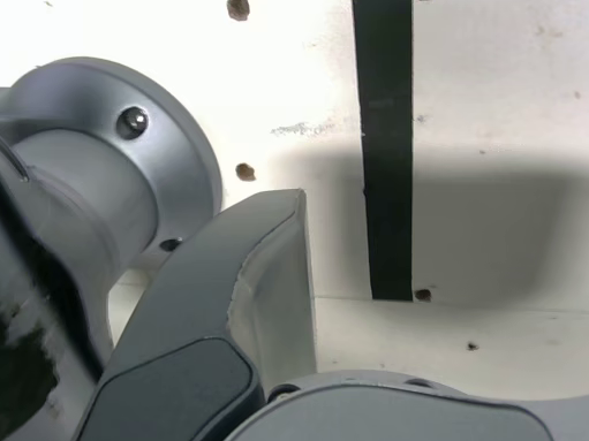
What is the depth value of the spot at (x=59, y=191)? The spot at (x=59, y=191) appears at a camera distance of 15.0 cm.
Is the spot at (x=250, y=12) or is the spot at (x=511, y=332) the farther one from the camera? Given the spot at (x=250, y=12) and the spot at (x=511, y=332), the farther one from the lens is the spot at (x=511, y=332).
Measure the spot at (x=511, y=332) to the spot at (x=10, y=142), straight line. The spot at (x=511, y=332) and the spot at (x=10, y=142) sit about 24.1 cm from each other.
